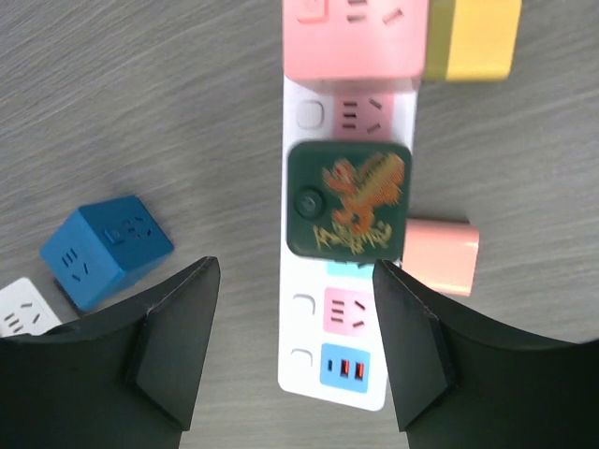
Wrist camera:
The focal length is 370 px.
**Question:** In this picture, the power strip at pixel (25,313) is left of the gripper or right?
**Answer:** left

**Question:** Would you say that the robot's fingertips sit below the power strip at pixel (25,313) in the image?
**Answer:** no

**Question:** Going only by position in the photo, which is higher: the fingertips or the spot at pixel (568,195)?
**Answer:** the spot at pixel (568,195)

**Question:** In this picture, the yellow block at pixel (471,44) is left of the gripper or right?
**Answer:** right

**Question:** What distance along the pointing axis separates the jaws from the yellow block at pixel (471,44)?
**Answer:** 0.111 meters

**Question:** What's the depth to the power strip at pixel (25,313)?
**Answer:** 0.301 meters

